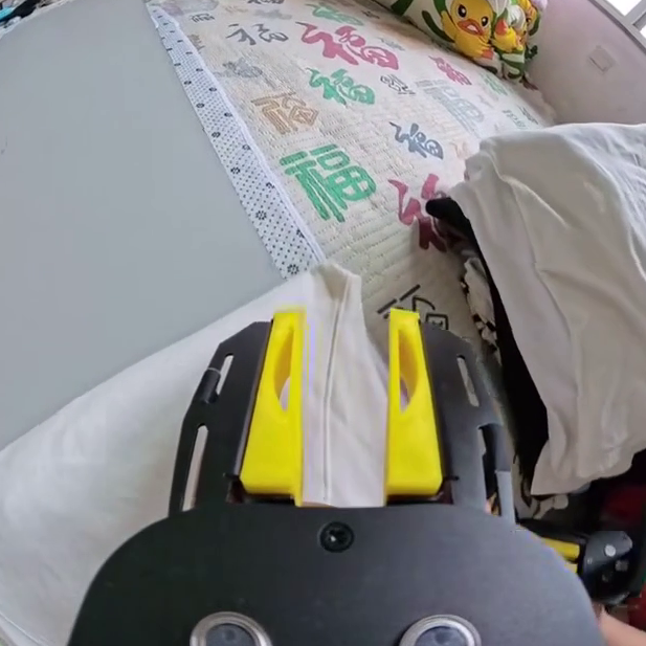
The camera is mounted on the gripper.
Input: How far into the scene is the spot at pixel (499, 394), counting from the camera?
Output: 31.6 centimetres.
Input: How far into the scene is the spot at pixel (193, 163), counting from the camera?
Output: 28.1 centimetres.
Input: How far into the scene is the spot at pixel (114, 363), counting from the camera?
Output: 20.5 centimetres.
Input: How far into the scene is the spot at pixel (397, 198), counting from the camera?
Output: 35.7 centimetres.
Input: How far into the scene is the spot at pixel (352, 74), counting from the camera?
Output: 42.3 centimetres.
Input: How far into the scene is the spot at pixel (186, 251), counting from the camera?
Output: 25.1 centimetres.
